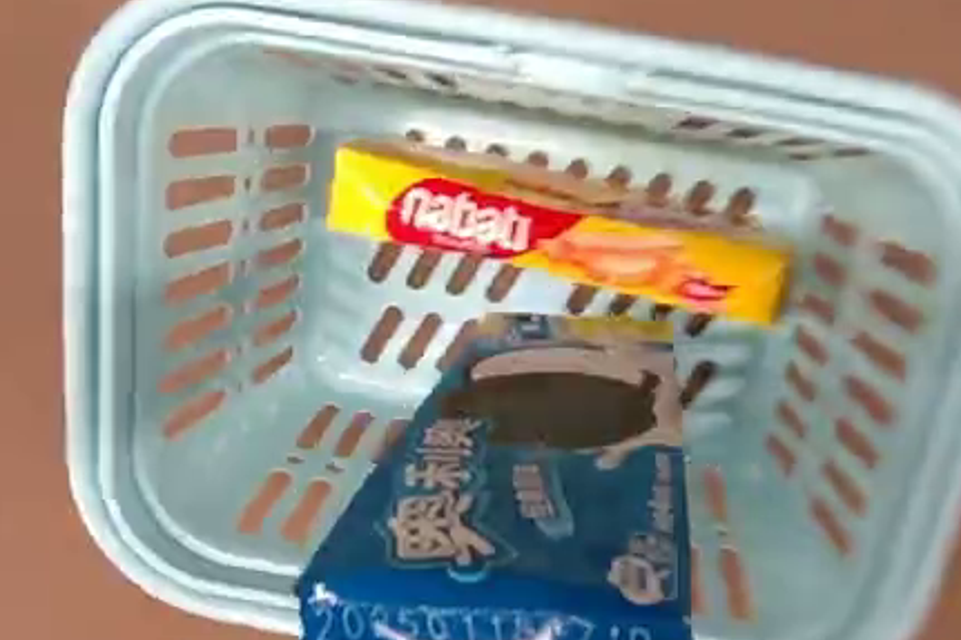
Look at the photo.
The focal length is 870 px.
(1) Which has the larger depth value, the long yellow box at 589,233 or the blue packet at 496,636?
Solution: The long yellow box
